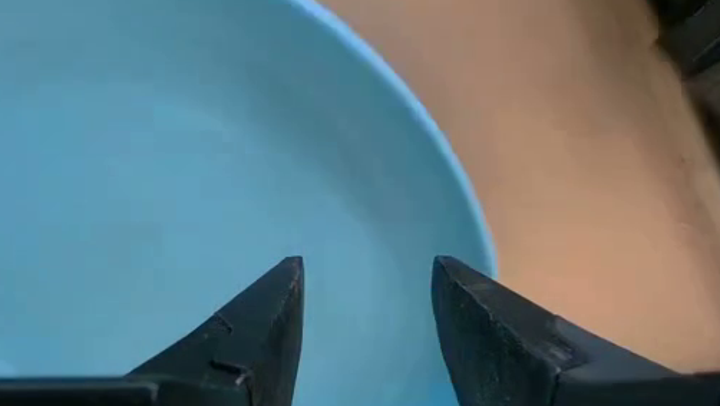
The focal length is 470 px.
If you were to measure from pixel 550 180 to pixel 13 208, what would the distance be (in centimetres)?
20.1

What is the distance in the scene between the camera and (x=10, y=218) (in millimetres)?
174

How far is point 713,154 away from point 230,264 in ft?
0.568

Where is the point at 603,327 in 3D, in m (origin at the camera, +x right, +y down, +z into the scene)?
(0.098, 0.050, 0.193)

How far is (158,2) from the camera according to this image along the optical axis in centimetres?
13.7

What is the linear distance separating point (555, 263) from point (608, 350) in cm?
12.0

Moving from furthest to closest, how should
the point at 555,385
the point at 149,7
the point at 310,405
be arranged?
the point at 310,405 → the point at 149,7 → the point at 555,385

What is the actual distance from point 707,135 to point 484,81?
0.248ft

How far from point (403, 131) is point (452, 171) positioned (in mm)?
20

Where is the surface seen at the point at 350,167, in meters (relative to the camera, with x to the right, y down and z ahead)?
(-0.003, -0.012, 0.158)

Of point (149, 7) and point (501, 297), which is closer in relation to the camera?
point (501, 297)

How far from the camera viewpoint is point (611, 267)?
0.594 ft

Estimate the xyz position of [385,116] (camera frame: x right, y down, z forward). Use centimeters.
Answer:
(0.8, -2.7, 14.6)

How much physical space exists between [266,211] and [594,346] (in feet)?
0.400

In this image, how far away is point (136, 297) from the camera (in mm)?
187

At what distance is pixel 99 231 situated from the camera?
0.575 ft

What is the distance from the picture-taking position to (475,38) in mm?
150

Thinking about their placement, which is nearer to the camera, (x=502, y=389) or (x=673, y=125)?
(x=502, y=389)

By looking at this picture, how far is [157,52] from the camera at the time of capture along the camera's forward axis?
0.479 feet

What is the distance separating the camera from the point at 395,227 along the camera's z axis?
163 mm

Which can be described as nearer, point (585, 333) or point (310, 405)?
point (585, 333)

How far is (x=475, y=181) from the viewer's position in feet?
0.555

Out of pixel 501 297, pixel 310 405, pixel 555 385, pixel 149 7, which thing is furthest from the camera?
pixel 310 405
